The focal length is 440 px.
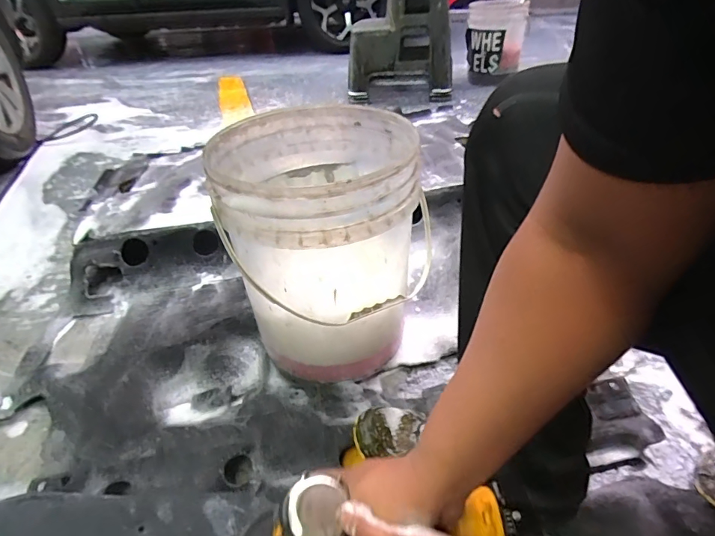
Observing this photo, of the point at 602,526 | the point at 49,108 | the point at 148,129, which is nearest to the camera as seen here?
the point at 602,526

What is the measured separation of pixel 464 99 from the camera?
2.131 meters

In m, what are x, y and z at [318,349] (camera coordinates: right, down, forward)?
(-0.059, 0.123, 0.664)

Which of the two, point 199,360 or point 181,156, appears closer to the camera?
point 199,360

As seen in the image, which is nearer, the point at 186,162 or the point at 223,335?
the point at 223,335

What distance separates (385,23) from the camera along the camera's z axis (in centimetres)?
203.2

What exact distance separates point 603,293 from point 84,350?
36.09 inches

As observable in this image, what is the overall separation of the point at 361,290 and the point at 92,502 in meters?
0.412

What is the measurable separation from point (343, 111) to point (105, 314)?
0.670 m

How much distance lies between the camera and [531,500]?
51.0cm

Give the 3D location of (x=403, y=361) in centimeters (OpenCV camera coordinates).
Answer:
(8.3, 17.1, 79.4)

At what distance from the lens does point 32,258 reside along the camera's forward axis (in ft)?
3.712

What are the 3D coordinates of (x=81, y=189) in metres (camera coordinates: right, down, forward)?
(-0.934, -0.268, 1.478)

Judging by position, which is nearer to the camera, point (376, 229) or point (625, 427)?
point (376, 229)

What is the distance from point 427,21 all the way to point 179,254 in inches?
68.47

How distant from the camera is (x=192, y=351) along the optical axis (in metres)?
0.792

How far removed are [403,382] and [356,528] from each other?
1.373 feet

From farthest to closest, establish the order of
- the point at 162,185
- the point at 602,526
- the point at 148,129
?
the point at 148,129, the point at 162,185, the point at 602,526

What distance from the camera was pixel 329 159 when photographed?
0.768 m

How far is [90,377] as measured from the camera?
761 millimetres

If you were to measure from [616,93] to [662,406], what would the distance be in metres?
0.649

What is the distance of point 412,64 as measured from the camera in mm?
2019

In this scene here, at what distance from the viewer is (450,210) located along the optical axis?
110.0 centimetres
